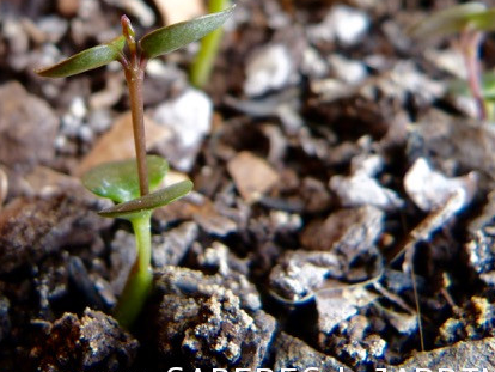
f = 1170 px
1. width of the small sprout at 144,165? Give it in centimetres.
1.7
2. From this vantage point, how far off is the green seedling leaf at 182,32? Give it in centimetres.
10.2
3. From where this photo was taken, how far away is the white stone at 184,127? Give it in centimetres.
13.7
